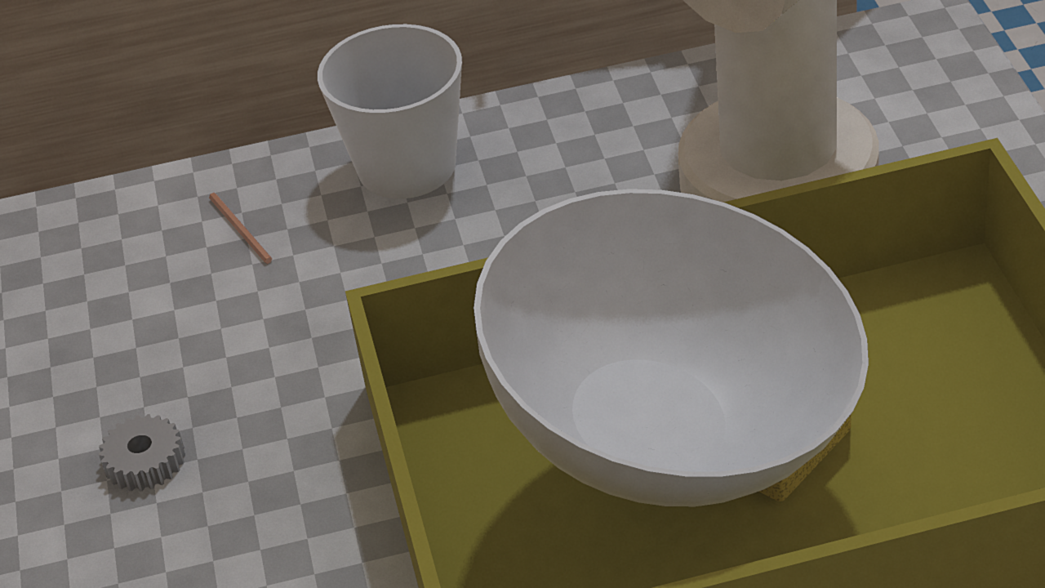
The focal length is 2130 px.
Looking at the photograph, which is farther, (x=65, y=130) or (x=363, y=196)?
(x=65, y=130)

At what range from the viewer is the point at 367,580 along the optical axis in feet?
3.668

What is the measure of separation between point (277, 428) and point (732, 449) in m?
0.270

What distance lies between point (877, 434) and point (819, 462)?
0.127 ft

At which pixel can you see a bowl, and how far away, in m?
[668, 345], 1.142 m

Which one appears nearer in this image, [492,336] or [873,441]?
[492,336]

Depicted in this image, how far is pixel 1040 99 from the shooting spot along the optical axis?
8.191ft

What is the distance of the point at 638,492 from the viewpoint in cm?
101.0

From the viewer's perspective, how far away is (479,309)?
1.050 meters

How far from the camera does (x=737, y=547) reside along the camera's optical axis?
1105mm

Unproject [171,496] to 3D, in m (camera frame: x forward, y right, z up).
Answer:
(1.175, -0.193, -0.112)

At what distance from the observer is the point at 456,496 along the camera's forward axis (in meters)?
1.151

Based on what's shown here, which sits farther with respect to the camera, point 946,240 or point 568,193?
point 568,193

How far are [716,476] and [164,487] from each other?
0.346 m

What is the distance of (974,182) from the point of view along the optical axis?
1.222 m

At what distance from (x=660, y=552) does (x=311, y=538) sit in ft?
0.617

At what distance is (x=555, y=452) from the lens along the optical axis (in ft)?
3.319

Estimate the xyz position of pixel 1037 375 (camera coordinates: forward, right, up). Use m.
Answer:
(1.174, 0.283, -0.045)
